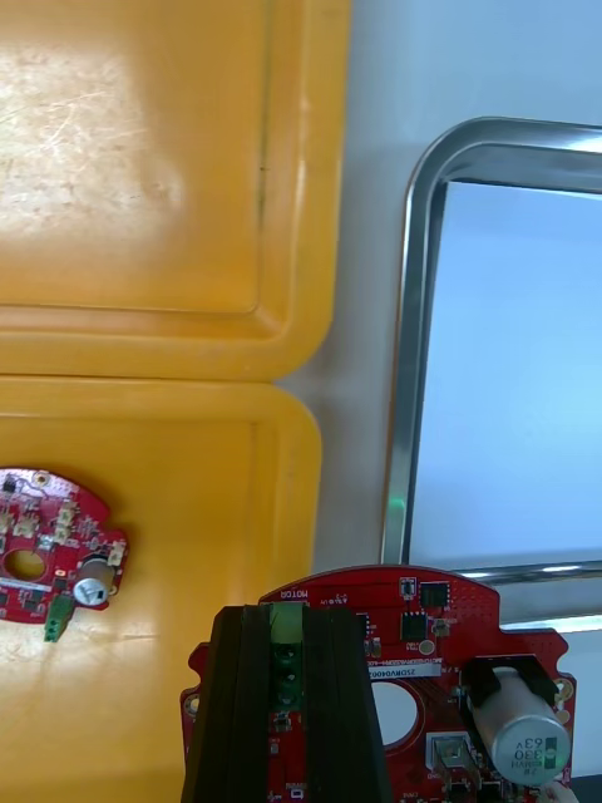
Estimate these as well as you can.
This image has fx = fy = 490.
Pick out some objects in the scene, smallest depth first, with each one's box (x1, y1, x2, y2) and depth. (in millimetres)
1. yellow plastic tray: [0, 0, 350, 380], 219 mm
2. yellow plastic tray: [0, 378, 320, 803], 252 mm

